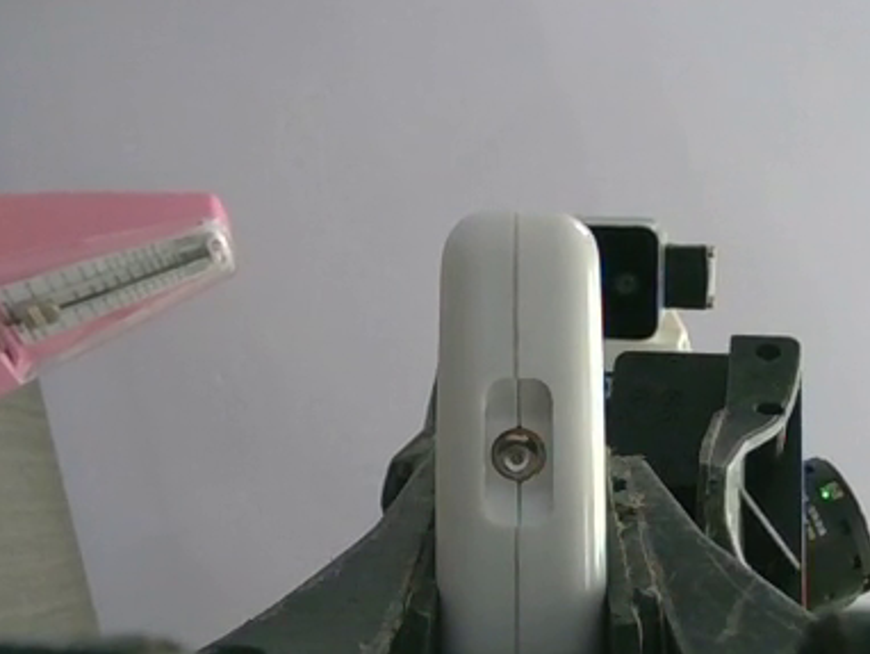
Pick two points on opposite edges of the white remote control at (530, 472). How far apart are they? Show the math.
True size ≈ 1.7 cm
Endpoints: (436, 472), (604, 472)
Size in the image = 604 − 436 = 168 px
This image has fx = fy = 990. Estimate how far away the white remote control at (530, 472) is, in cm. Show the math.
Depth = focal length × true size ÷ size in the image = 990 × 1.7 ÷ 168 = 10.0 cm
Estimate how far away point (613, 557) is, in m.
0.106
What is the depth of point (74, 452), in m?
0.804
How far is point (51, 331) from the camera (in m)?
0.558
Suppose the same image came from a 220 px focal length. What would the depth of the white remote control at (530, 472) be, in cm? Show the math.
Depth = focal length × true size ÷ size in the image = 220 × 1.7 ÷ 168 = 2.2 cm
